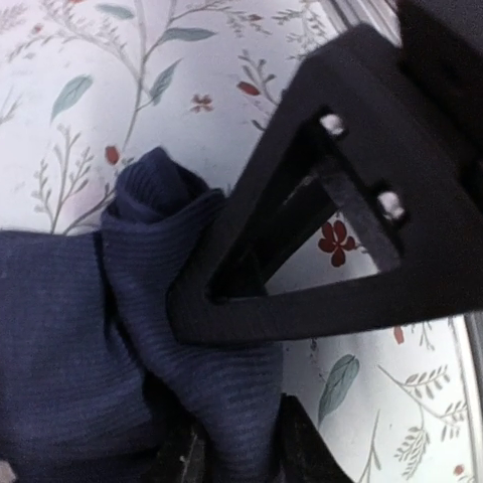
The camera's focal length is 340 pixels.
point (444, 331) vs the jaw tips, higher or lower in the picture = Higher.
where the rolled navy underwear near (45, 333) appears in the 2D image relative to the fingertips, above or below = Above.
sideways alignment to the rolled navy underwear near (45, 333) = Left 0.053m.
